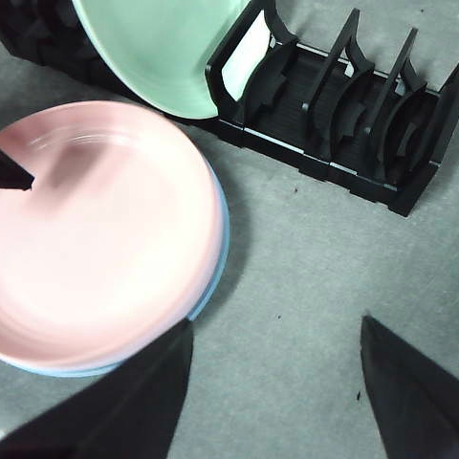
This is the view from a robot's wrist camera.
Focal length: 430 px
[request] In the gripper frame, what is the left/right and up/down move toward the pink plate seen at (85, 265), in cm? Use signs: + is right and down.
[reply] [-14.4, 7.3]
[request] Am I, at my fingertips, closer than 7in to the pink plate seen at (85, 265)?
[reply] no
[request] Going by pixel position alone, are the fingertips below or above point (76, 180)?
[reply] below
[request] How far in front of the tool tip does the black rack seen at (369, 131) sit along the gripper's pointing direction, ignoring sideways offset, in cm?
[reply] 19.5
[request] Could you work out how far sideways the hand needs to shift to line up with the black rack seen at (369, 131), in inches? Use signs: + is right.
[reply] 2.5
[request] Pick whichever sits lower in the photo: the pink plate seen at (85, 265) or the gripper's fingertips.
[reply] the gripper's fingertips
